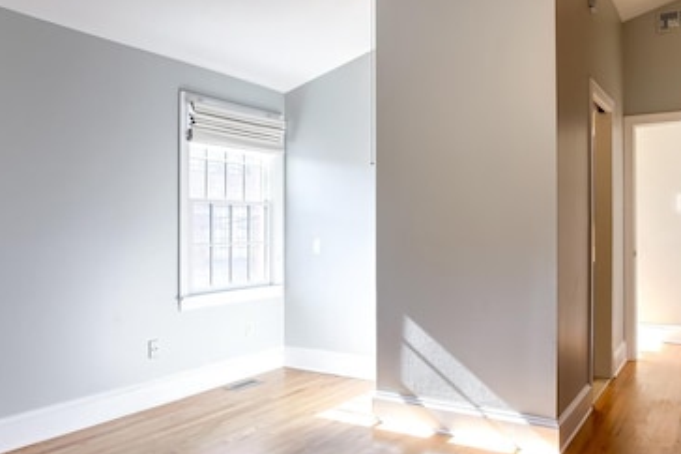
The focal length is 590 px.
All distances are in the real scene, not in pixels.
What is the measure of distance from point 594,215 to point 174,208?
9.62 ft

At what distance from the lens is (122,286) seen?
3.96m

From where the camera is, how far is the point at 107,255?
12.7 ft

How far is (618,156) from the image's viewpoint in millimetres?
4700

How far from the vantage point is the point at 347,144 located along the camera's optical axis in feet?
16.0

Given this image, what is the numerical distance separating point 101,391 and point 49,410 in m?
0.34

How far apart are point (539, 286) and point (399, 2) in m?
1.88

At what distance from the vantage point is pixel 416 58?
3481 millimetres

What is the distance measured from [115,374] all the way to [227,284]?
1138 millimetres

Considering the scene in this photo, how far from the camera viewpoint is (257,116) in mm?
4861

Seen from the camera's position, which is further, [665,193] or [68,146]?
[665,193]

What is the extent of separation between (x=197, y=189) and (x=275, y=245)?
916mm

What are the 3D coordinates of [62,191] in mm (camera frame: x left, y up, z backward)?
(1631, 210, -3636)

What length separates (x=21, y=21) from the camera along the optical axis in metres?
3.43

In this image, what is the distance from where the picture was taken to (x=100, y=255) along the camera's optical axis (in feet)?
12.6

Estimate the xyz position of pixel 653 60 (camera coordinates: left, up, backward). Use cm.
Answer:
(-264, 140, -483)

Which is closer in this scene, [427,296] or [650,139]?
[427,296]

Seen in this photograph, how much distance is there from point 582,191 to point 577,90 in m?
0.61

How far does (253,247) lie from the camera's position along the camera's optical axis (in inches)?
199

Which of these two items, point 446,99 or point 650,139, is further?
point 650,139

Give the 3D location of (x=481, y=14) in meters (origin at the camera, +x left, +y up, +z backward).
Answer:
(-0.78, 1.17, -3.22)
